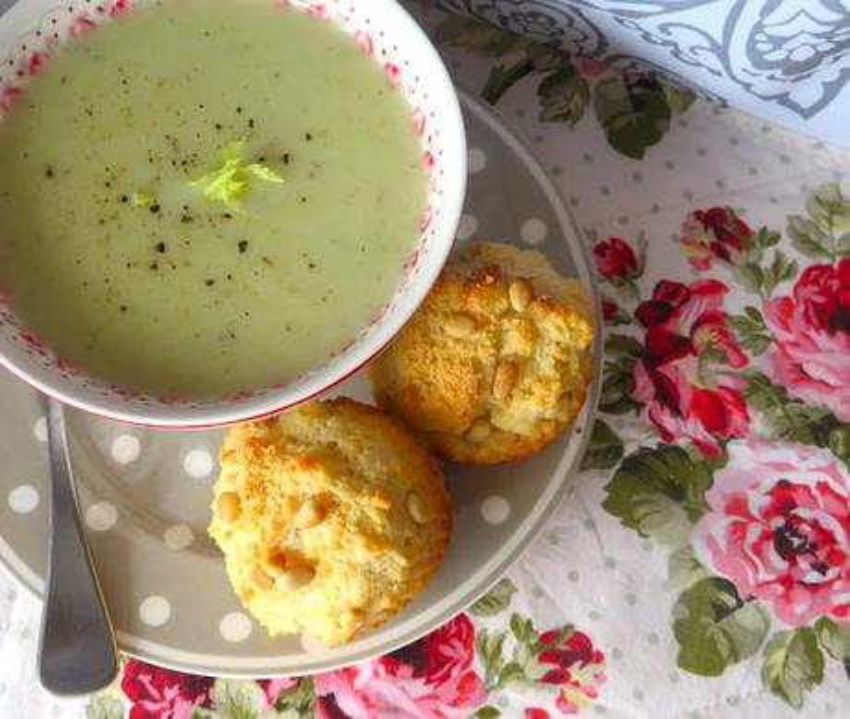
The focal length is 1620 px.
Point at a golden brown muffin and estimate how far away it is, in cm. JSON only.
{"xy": [327, 518], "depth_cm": 48.1}
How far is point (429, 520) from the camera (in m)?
0.495
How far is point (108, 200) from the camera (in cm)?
48.5
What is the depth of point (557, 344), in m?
0.499
